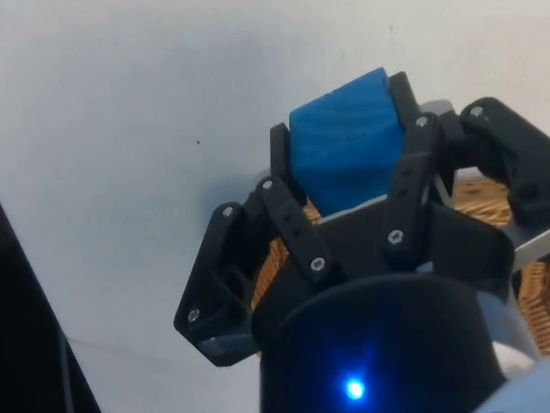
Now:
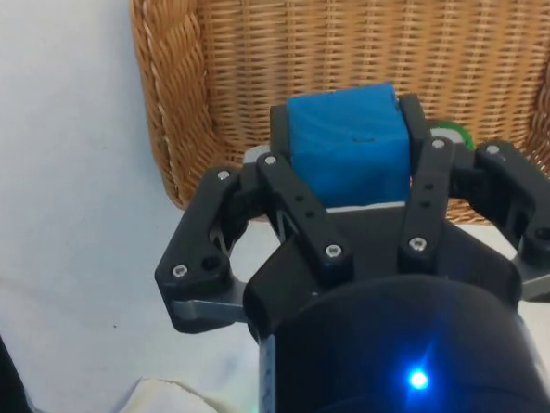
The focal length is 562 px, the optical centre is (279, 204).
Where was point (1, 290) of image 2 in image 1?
[114, 401]
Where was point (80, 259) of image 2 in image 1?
[177, 378]
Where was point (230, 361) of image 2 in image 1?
out of view
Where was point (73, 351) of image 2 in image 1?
out of view
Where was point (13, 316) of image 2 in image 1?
out of view
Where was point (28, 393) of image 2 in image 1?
out of view
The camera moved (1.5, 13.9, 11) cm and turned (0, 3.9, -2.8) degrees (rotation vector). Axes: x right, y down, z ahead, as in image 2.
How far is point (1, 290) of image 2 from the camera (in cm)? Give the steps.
In image 1: (114, 401)
Lens distortion: small
Corrected for the turn = (114, 401) rotated by (0, -3.9, 2.8) degrees = (62, 396)
Shift in y = 396 − 290 = 106 px
Pixels from centre = 396 − 204 = 192 px
Depth = (focal length × move down − pixels from centre × move ahead) ÷ shift = (562 × 13.9 − 192 × 11) ÷ 106 = (7811.8 − 2112) ÷ 106 = 5699.8 ÷ 106 = 53.8 cm
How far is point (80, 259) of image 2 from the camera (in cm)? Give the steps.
In image 1: (177, 378)
Lens distortion: small
Corrected for the turn = (177, 378) rotated by (0, -3.9, 2.8) degrees = (128, 374)
Shift in y = 374 − 259 = 115 px
Pixels from centre = 374 − 204 = 170 px
Depth = (focal length × move down − pixels from centre × move ahead) ÷ shift = (562 × 13.9 − 170 × 11) ÷ 115 = (7811.8 − 1870) ÷ 115 = 5941.8 ÷ 115 = 51.7 cm
